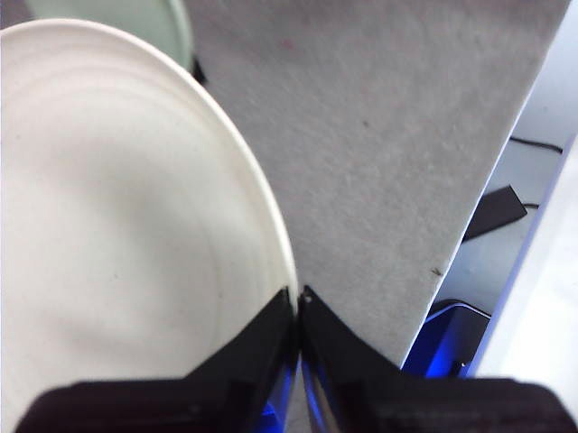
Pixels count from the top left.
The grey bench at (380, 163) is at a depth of 15.9 inches.
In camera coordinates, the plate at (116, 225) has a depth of 6.6 inches.
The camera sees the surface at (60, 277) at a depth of 6.9 inches.
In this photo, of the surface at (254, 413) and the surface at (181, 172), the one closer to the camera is the surface at (254, 413).
